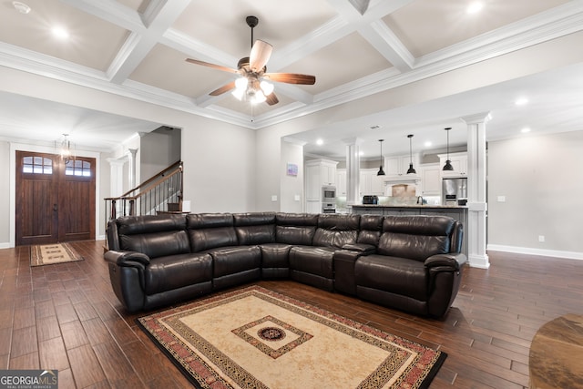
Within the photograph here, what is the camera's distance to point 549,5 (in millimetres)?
2572

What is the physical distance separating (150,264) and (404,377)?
99.1 inches

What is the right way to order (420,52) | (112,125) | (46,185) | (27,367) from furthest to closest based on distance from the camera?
(46,185), (112,125), (420,52), (27,367)

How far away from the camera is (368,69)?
3.85m

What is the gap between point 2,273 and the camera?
4.02m

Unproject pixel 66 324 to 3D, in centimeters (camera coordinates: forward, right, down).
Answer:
(241, -205, 119)

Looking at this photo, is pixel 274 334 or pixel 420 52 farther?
pixel 420 52

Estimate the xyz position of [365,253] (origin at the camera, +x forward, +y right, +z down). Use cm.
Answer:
(325, 91, 73)

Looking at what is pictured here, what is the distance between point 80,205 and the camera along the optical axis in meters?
7.52

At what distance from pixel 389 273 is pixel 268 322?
1.34 m

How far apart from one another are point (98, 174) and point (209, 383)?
8168mm

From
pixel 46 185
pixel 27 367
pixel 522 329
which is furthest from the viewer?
pixel 46 185

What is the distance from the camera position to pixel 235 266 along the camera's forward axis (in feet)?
11.3

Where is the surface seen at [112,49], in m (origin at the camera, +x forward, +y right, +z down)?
(3.36, -2.28, -1.84)

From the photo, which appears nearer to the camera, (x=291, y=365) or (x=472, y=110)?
(x=291, y=365)

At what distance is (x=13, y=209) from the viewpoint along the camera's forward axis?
21.3 feet

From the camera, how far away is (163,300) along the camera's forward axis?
2.80m

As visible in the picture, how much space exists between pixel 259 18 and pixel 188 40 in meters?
0.95

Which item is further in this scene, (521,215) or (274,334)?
(521,215)

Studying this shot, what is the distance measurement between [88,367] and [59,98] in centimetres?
373

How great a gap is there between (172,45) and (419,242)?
3.76 metres

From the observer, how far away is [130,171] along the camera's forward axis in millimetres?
6246

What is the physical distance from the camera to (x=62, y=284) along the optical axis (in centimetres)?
352
